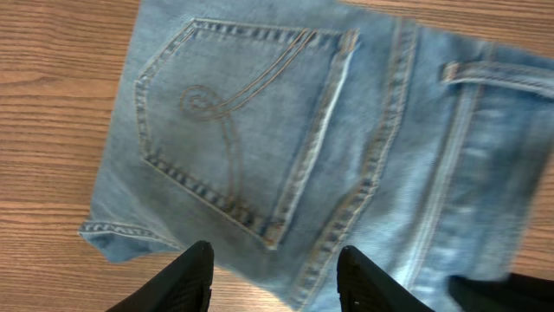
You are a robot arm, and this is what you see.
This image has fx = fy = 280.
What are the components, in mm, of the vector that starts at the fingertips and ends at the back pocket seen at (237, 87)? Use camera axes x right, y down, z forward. [-36, -98, 166]
